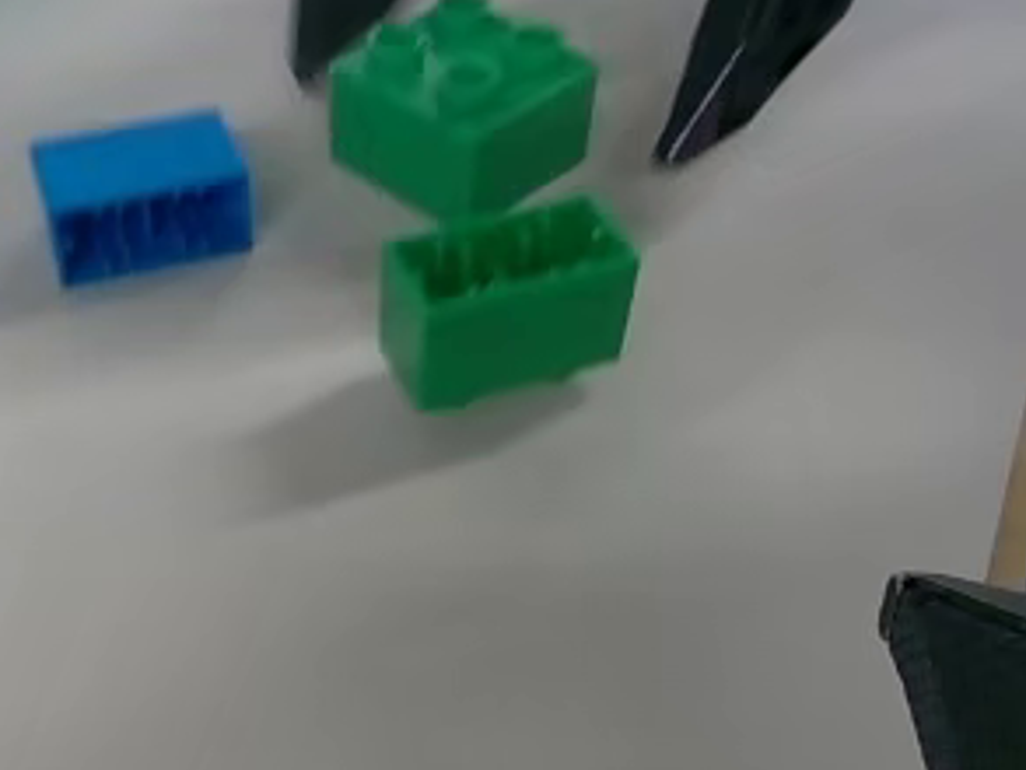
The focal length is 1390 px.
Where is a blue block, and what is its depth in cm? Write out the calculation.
Pixel: (141, 197)
Opposite edges: (49, 215), (245, 177)
Span in pixels = √((245 - 49)² + (215 - 177)²) = 200 px
Actual span ≈ 3.1 cm
Depth = focal length · actual span / span in pixels = 1390 · 3.1 / 200 = 21.5 cm
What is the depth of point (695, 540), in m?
0.181
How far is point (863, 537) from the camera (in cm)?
18.0
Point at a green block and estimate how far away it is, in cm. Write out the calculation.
Pixel: (491, 302)
Opposite edges: (383, 336), (634, 269)
Span in pixels = √((634 - 383)² + (336 - 269)²) = 260 px
Actual span ≈ 3.5 cm
Depth = focal length · actual span / span in pixels = 1390 · 3.5 / 260 = 18.7 cm
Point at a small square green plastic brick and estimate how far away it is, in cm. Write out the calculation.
Pixel: (460, 103)
Opposite edges: (350, 51), (576, 163)
Span in pixels = √((576 - 350)² + (163 - 51)²) = 252 px
Actual span ≈ 4.2 cm
Depth = focal length · actual span / span in pixels = 1390 · 4.2 / 252 = 23.2 cm
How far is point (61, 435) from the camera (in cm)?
20.0
